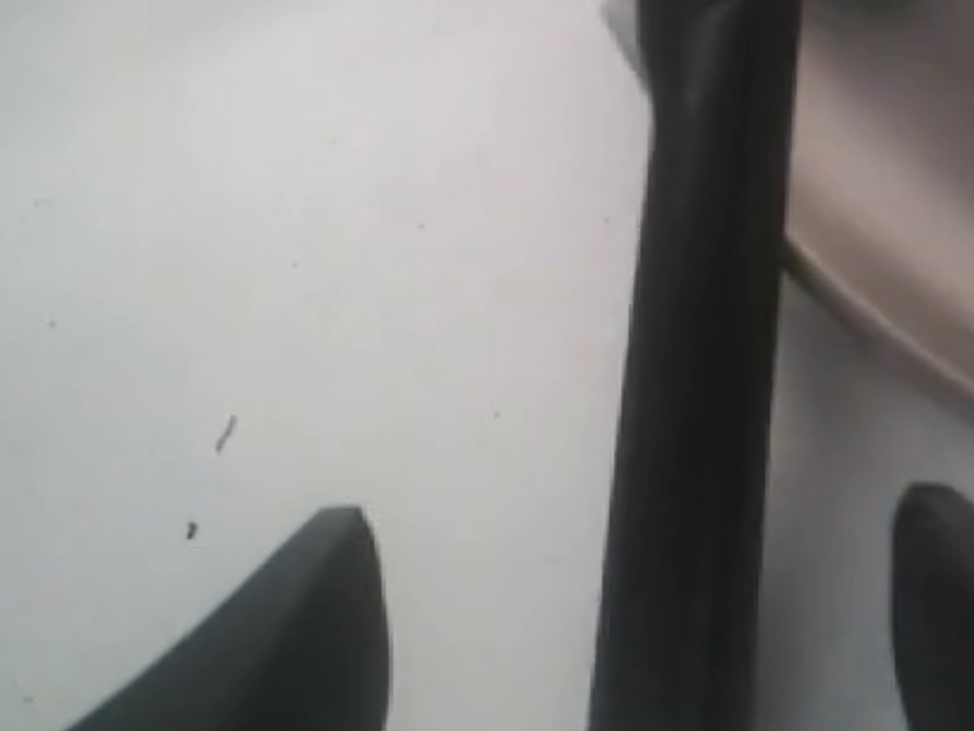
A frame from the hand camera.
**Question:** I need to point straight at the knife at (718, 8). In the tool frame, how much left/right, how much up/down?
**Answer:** 1.1 cm to the right, 5.7 cm up

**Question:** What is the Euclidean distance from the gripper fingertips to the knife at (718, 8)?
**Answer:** 6.5 cm

